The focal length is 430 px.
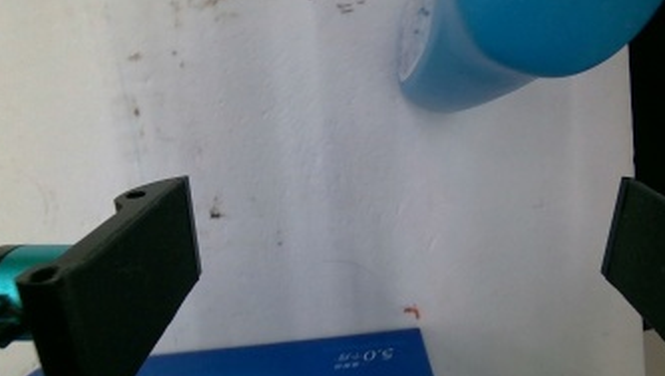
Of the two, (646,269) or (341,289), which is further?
(341,289)

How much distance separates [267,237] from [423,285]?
3.93 inches

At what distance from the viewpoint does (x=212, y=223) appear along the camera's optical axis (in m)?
0.267

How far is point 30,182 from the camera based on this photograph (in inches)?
10.66

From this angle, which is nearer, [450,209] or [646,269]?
[646,269]

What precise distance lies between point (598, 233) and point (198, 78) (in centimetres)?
26.0

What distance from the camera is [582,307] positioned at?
26.1 cm

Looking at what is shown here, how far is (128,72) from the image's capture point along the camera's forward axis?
0.259 meters

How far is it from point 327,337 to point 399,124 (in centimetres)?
13.9

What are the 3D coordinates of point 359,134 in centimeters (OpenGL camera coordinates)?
(1.6, 3.2, -25.6)

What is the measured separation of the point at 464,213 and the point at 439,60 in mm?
141

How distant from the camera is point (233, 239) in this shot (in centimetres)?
26.8

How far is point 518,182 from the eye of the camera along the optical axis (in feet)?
0.833

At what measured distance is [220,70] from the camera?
0.839 ft

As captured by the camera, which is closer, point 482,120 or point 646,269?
point 646,269

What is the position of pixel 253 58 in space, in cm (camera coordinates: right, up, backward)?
(-4.5, 7.6, -25.4)

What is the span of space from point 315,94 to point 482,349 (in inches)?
7.45

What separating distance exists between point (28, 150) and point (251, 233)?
0.142m

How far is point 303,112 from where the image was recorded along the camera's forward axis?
0.256 m

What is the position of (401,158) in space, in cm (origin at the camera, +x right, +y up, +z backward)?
(4.1, 1.8, -25.6)

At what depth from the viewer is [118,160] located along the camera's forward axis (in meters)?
0.266
